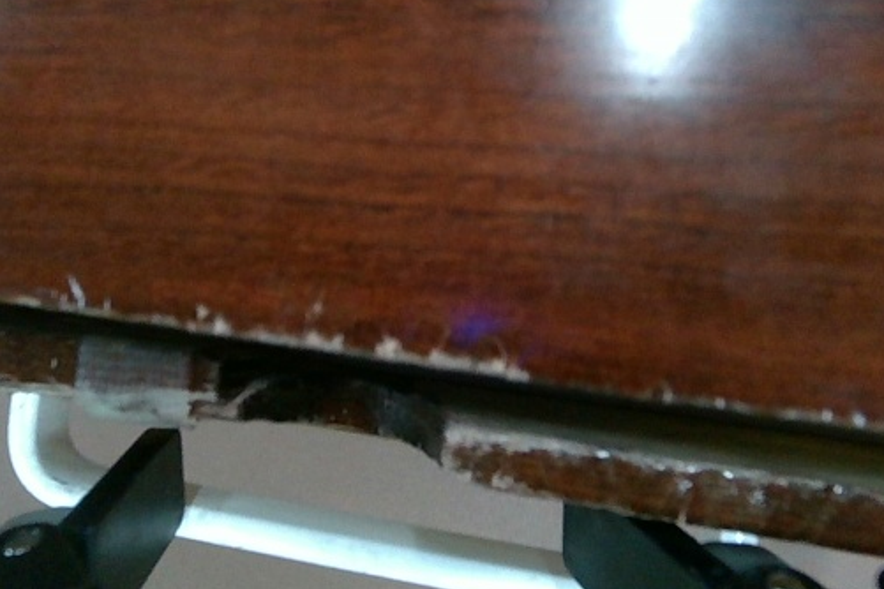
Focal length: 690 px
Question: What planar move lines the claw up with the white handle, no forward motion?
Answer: 3 centimeters to the right, then 2 centimeters down

